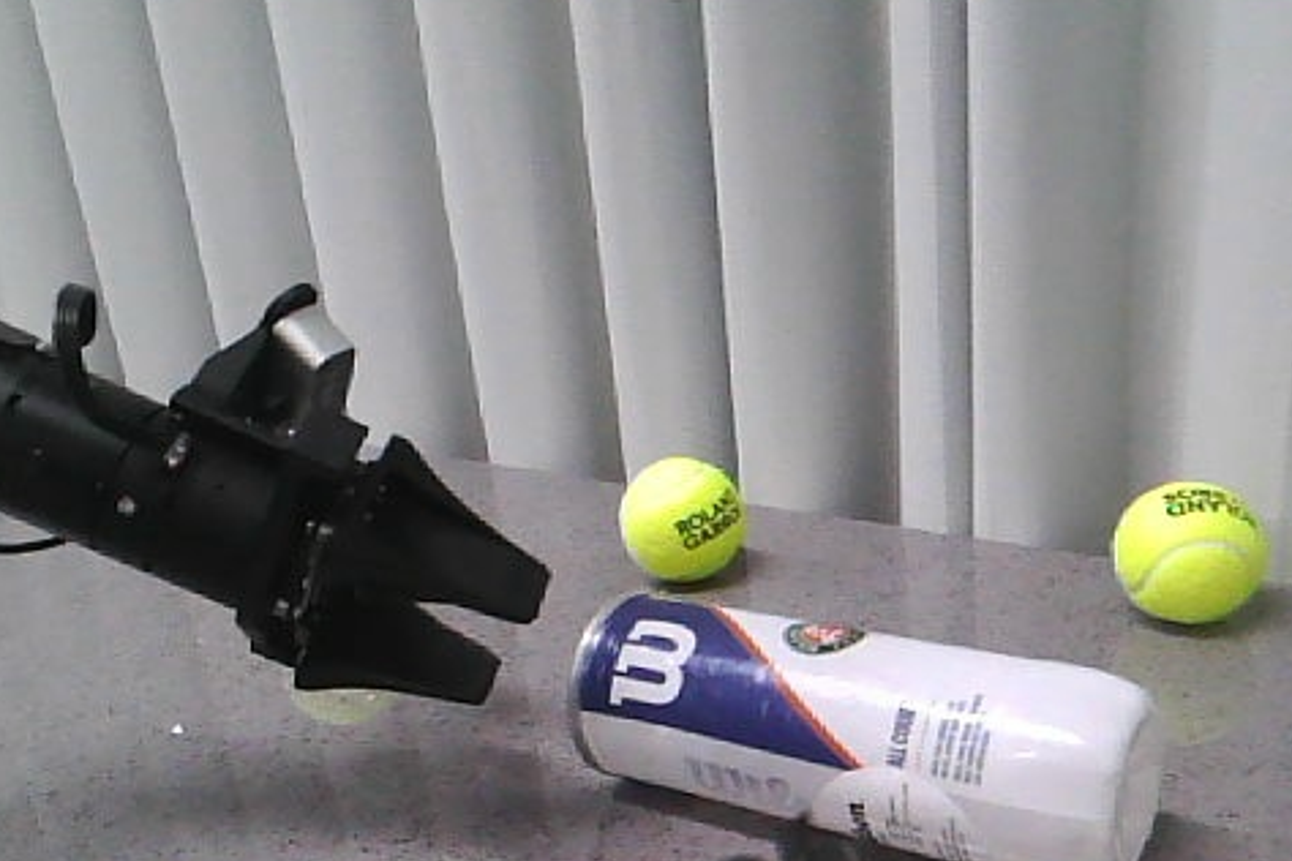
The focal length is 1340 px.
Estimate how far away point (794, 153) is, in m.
0.721
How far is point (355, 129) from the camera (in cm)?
90.1
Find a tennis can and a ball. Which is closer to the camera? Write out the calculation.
Tennis can: pixel (1001, 764), depth ≈ 42.4 cm
Ball: pixel (1189, 543), depth ≈ 59.9 cm
Depths: 42.4 < 59.9
Closer: tennis can
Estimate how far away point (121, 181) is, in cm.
105.9
